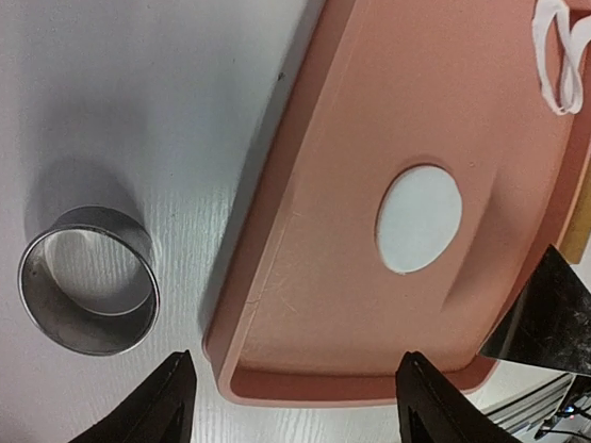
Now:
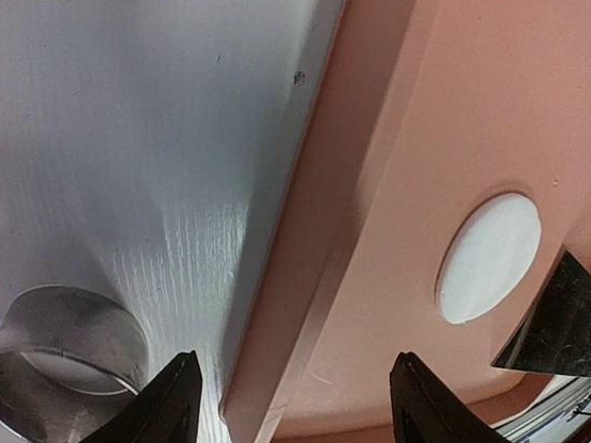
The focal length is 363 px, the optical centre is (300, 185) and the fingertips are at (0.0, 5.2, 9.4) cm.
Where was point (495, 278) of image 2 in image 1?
[428, 237]
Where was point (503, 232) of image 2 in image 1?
[427, 197]
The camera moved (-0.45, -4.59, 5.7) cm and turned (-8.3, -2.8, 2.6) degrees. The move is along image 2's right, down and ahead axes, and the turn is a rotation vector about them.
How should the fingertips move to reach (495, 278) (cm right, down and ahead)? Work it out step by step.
In image 1: (428, 237)
Lens distortion: too large to triangulate
Depth by eye ≈ 15.1 cm
Right of the camera ≈ 9.2 cm
Down from the camera ≈ 4.4 cm
Offset = (right, down, depth) − fingertips = (9.2, 4.4, 15.1) − (0.0, 5.2, 9.4) = (9.2, -0.8, 5.7) cm
Would closing now pinch that exact spot? no
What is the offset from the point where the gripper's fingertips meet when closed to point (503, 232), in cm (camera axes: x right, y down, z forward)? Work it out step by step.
In image 1: (427, 197)
Lens distortion: noticeable, but triangulation still works here
Without the rotation = (427, 197) rotated by (8.3, 2.8, -2.6) degrees = (447, 138)
Parallax in y = 138 − 232 = -94 px
Pixels from centre = 138 − 185 = -47 px
Depth = (focal length × move down − pixels from centre × move ahead) / parallax = (363 × (-4.59) − (-47) × 5.7) / (-94) = (-1666.17 − (-267.9)) / (-94) = -1398.27 / (-94) = 14.9 cm
Right of the camera ≈ 9.3 cm
Down from the camera ≈ 2.2 cm
Offset = (right, down, depth) − fingertips = (9.3, 2.2, 14.9) − (0.0, 5.2, 9.4) = (9.3, -3.0, 5.5) cm
Would closing now pinch that exact spot? no
